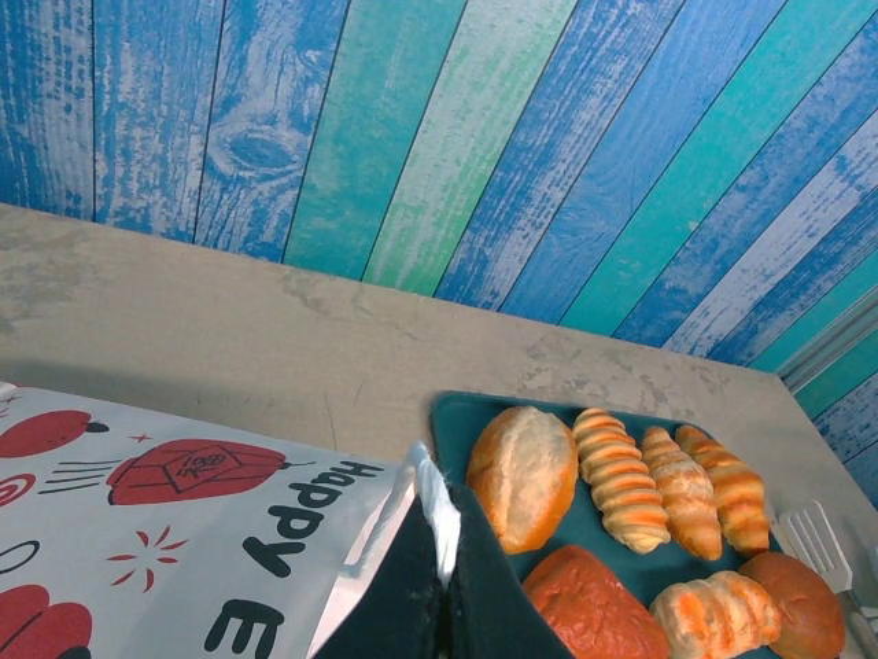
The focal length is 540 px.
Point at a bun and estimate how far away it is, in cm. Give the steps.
Pixel: (523, 460)
Opposite edges: (495, 417), (556, 526)
Span in the image = √((556 - 495)² + (526 - 417)²) = 125 px
Actual span ≈ 10.4 cm
Depth = focal length · actual span / span in the image = 540 · 10.4 / 125 = 44.9 cm
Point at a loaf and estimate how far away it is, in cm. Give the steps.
Pixel: (738, 488)
Opposite edges: (707, 435), (764, 549)
Span in the image = √((764 - 707)² + (549 - 435)²) = 127 px
Actual span ≈ 12.9 cm
Depth = focal length · actual span / span in the image = 540 · 12.9 / 127 = 54.9 cm
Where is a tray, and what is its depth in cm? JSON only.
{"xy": [461, 415], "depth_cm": 52.9}
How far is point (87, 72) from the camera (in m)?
0.456
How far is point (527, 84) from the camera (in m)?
0.521
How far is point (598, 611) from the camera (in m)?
0.383
